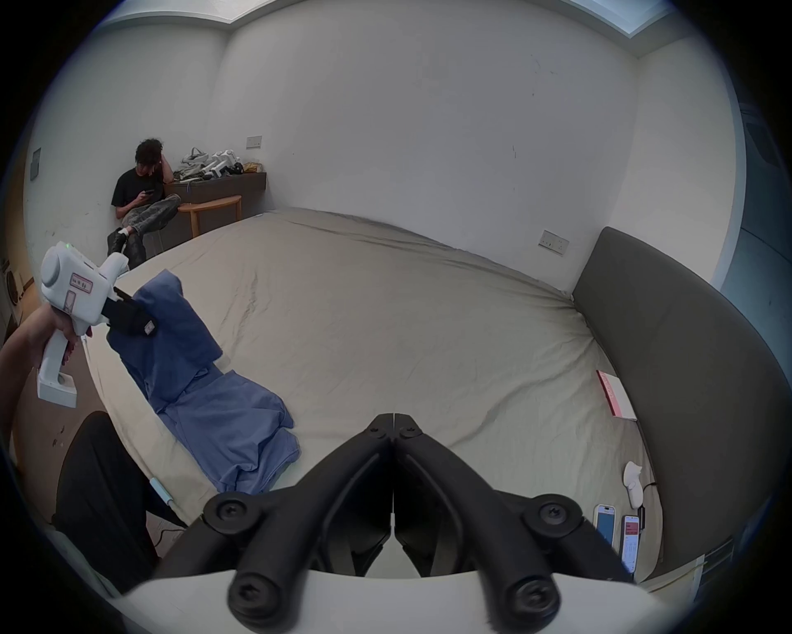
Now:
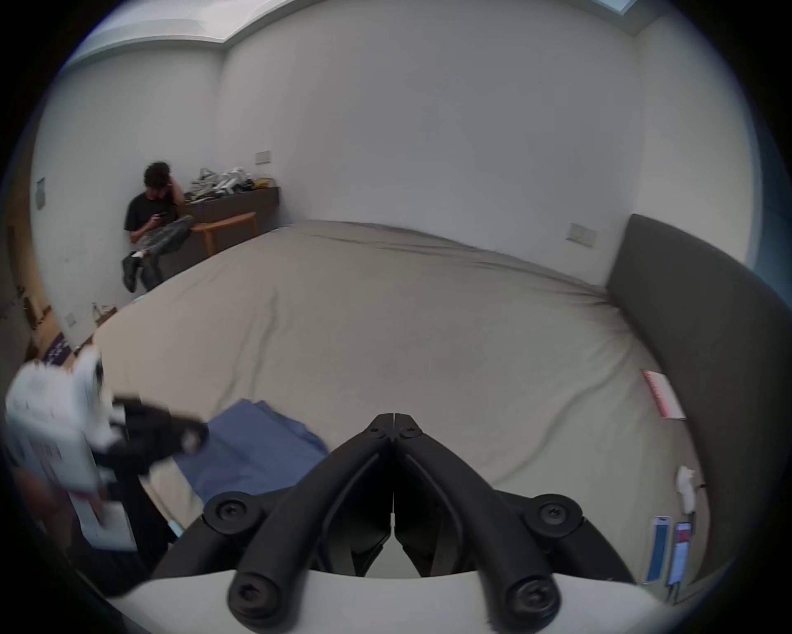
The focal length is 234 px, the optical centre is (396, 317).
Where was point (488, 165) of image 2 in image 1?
[469, 169]
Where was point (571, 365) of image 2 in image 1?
[524, 361]
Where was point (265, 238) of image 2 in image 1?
[249, 222]
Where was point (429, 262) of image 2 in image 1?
[402, 257]
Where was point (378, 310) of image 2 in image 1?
[349, 298]
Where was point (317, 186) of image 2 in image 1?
[302, 175]
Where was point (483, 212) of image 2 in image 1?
[459, 213]
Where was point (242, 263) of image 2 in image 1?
[225, 245]
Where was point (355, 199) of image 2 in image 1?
[338, 190]
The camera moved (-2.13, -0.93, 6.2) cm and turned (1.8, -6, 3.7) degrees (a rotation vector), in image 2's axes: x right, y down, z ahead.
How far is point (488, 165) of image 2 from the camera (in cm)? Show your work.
Match in image 1: (469, 169)
Lens distortion: too large to triangulate
Depth by eye: about 98.1 cm
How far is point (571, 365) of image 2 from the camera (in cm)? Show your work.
Match in image 1: (524, 361)
Lens distortion: too large to triangulate
Depth by eye: about 49.6 cm
